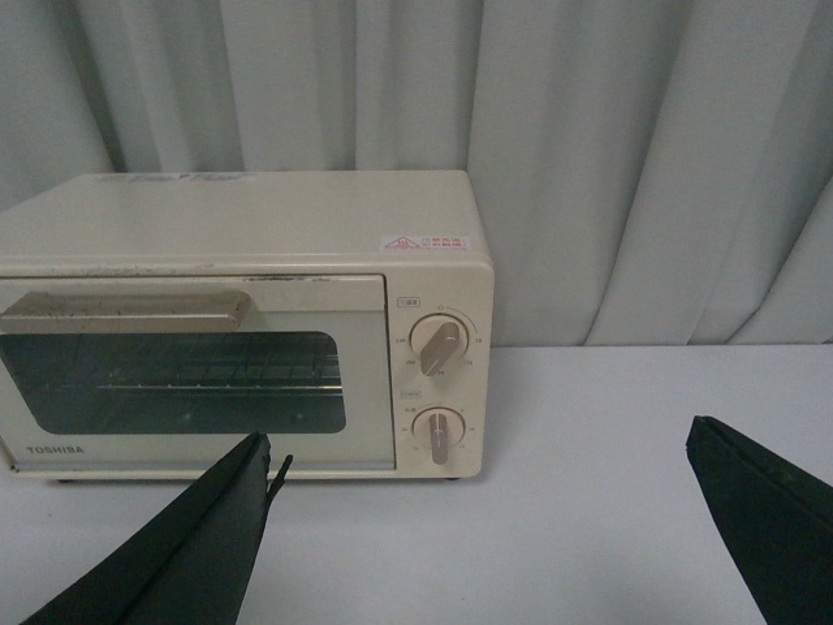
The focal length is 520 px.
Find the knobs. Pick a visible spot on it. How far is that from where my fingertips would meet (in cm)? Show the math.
Where the fingertips would meet: pixel (457, 435), depth ≈ 10.0 cm
Knobs: pixel (440, 348), depth ≈ 30.7 cm
Forward = object depth − fingertip depth = 30.7 − 10.0 = 20.7 cm
Right of the fingertips ≈ 0.6 cm
Down from the fingertips ≈ -0.5 cm
Distance = √(forward² + right² + down²) = √(20.7² + 0.6² + (-0.5)²) = 20.7 cm
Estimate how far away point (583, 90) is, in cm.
42.7
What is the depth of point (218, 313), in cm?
27.9
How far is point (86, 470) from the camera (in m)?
0.383
